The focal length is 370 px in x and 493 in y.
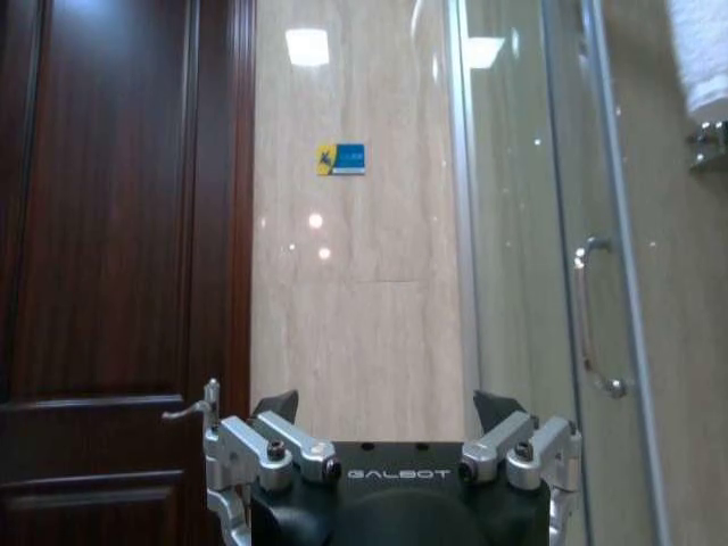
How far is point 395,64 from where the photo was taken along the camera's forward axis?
961 mm

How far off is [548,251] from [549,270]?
23 millimetres

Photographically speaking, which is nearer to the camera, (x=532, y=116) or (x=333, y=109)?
(x=532, y=116)

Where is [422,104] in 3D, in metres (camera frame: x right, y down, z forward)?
(0.144, -0.340, 0.954)

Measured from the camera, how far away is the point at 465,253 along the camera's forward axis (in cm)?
89.3

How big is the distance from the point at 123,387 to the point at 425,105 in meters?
0.929

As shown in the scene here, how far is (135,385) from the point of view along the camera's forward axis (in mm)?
910

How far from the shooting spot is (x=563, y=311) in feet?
1.808

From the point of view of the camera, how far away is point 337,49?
3.119ft

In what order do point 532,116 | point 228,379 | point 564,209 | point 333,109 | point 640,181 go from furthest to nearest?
point 333,109
point 228,379
point 532,116
point 564,209
point 640,181

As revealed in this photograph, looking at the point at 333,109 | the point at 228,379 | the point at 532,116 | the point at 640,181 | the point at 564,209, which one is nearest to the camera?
the point at 640,181

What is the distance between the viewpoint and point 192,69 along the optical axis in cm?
102.0

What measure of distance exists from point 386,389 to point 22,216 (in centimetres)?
98.3

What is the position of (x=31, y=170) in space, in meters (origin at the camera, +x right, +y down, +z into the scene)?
(-0.875, -0.214, 0.958)

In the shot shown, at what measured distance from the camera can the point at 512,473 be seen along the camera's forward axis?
0.123 metres

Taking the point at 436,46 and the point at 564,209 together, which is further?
the point at 436,46

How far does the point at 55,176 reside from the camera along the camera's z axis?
960 mm

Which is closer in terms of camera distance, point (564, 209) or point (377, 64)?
point (564, 209)

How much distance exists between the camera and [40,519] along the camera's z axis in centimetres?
85.9

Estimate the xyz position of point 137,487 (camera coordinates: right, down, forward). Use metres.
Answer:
(-0.552, 0.374, 0.879)

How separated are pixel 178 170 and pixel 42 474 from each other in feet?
2.083

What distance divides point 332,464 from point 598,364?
1.544 ft

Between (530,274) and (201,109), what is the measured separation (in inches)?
34.94
